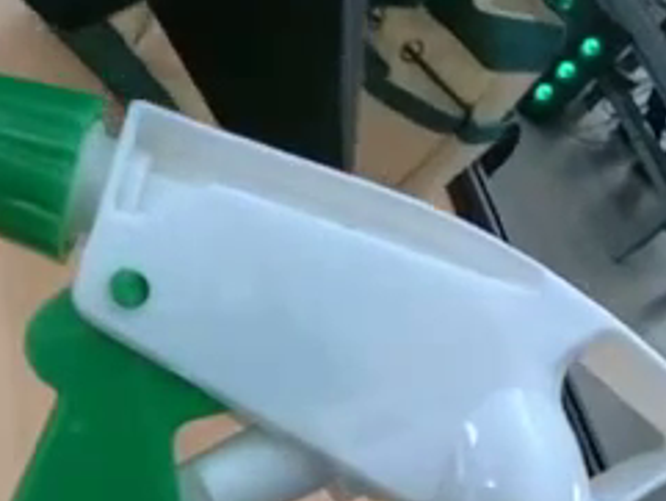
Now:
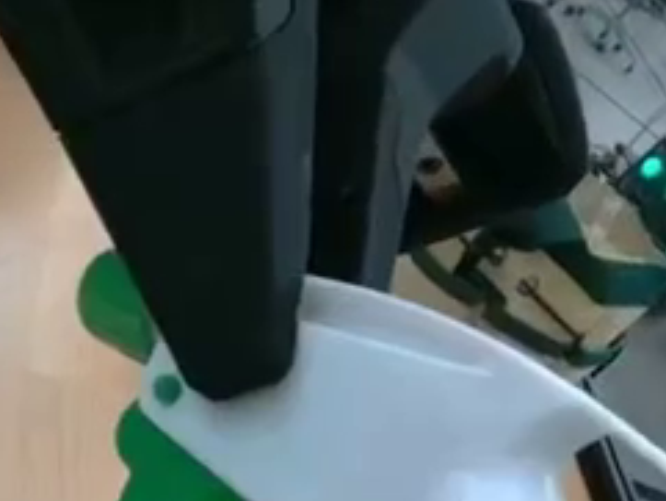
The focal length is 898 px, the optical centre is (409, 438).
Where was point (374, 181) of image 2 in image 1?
moved
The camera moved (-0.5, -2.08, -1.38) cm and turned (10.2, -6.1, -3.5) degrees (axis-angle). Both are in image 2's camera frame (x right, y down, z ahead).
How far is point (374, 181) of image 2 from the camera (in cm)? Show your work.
Match in image 1: it moved, so can't triangulate
Depth ≈ 11.6 cm
